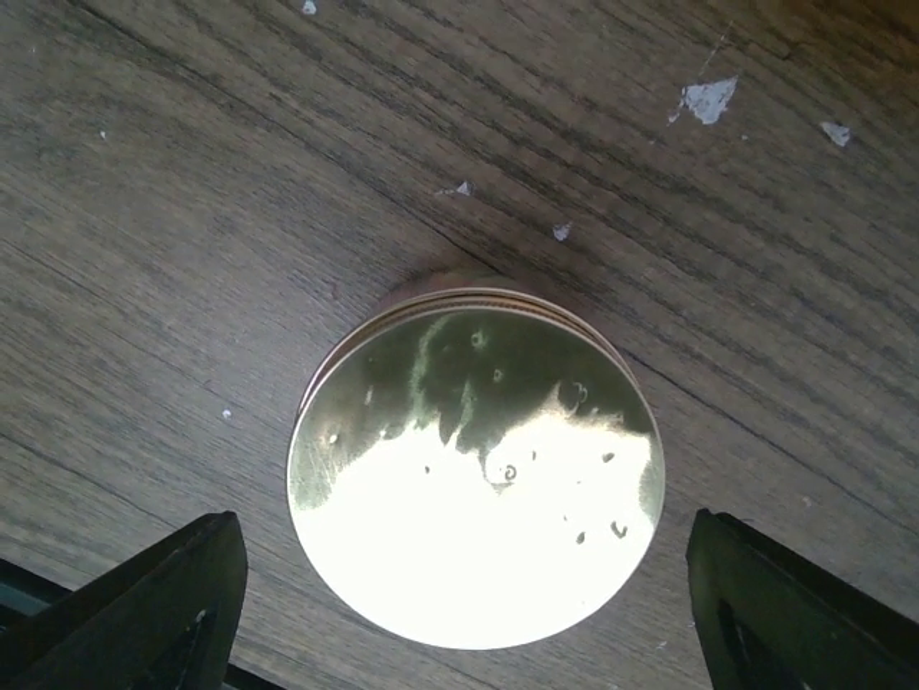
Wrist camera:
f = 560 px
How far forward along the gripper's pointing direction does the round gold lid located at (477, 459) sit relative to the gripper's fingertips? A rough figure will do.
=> It's 1in.
